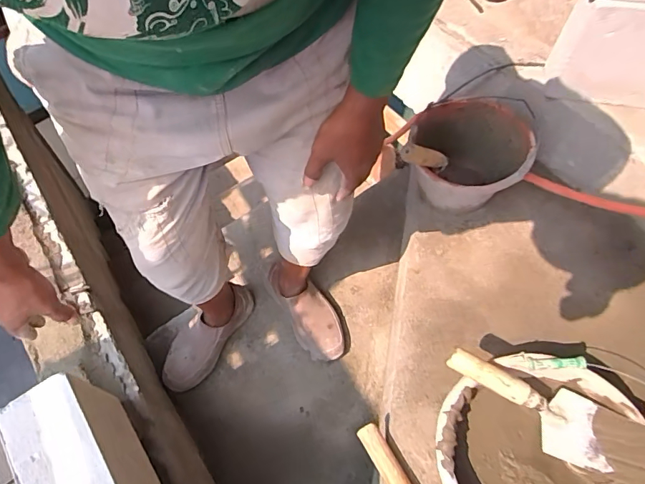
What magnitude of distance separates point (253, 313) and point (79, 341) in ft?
1.324

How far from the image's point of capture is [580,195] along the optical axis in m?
1.000

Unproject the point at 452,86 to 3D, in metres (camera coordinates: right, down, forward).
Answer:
(0.326, -0.397, 1.188)

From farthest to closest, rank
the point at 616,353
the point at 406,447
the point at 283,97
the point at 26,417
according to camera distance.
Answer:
1. the point at 616,353
2. the point at 406,447
3. the point at 26,417
4. the point at 283,97

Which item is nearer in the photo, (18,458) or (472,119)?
(18,458)

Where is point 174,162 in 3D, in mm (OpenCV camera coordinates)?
(-176, -93, 521)

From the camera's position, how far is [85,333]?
837 millimetres

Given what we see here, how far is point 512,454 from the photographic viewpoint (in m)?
0.671

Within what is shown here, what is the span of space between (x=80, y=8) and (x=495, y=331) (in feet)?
2.835

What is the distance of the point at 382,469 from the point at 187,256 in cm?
47.6

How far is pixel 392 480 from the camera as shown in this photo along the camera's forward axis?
28.82 inches

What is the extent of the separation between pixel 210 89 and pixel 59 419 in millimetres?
471

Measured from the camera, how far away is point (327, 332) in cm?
104.1

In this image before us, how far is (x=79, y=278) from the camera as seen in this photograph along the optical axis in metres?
0.913

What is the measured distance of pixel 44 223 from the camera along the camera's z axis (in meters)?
0.970

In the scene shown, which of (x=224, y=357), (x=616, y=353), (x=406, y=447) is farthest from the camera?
(x=224, y=357)

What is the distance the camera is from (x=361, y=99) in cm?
50.7

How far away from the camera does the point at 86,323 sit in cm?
85.1

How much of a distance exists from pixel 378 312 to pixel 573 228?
46.2 cm

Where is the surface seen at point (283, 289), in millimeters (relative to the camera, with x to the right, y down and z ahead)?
(-96, 112, 1042)

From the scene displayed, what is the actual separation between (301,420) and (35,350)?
554mm

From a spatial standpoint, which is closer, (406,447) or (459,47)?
(406,447)

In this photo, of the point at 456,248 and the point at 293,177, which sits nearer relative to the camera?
the point at 293,177
